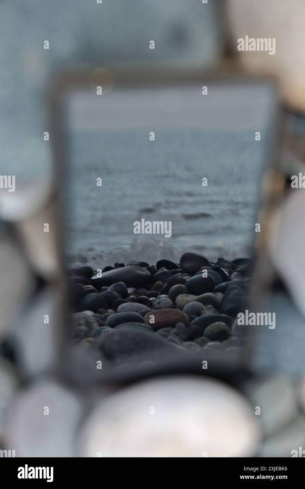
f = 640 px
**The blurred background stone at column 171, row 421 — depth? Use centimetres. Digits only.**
22.0

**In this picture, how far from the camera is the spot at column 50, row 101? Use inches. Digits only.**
8.0

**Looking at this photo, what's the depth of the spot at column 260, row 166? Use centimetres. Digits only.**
20.9

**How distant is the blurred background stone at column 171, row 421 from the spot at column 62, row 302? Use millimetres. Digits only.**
56

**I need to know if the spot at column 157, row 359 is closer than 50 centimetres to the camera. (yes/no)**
Yes

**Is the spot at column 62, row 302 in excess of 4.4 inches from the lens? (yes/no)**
Yes

